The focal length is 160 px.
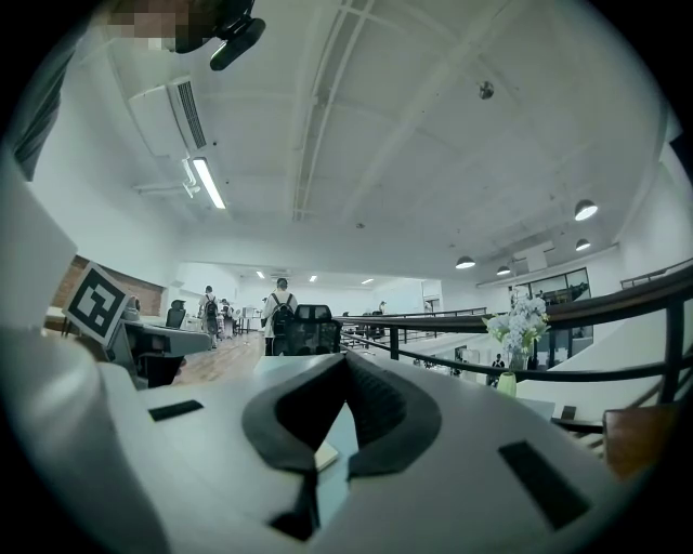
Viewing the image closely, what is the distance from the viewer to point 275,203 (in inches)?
127.03

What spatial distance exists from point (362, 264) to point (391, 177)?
2139 millimetres

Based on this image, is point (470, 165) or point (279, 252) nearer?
point (470, 165)

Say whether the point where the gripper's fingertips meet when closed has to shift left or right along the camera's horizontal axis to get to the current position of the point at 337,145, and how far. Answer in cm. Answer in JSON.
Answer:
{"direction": "left", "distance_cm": 14.1}

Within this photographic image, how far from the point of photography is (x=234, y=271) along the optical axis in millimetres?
4819

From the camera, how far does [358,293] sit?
18.366 ft

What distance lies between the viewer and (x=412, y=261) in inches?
180.21

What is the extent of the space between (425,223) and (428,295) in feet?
7.720

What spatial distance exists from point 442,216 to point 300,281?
4.501 m

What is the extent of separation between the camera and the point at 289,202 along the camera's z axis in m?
3.161

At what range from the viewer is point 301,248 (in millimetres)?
3781

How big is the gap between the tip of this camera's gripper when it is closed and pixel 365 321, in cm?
145.6

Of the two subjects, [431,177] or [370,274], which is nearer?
[431,177]

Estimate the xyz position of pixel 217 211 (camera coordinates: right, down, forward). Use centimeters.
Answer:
(-305.7, -149.3, 310.3)

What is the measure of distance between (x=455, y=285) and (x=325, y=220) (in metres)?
4.704

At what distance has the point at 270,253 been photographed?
353.6 centimetres

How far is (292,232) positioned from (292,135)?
2.280m

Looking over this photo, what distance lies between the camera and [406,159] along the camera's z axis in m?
2.375

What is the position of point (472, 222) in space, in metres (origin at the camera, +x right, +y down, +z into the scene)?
(3.538, -1.476, 3.805)

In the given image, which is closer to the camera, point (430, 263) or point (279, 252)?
point (279, 252)

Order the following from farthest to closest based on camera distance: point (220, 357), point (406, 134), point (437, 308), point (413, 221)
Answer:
point (437, 308), point (413, 221), point (220, 357), point (406, 134)

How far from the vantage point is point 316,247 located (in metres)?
3.892

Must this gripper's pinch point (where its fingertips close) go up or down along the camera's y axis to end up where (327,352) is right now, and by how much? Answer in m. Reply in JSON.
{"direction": "down", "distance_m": 0.632}

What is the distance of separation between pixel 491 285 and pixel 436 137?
237.32 inches

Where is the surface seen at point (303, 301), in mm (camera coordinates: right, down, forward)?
(-1341, 830, 4935)

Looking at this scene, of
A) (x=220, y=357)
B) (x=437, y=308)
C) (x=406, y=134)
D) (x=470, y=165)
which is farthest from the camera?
(x=437, y=308)

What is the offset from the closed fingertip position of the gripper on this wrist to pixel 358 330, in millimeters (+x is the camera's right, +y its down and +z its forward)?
(375, 1653, 4701)
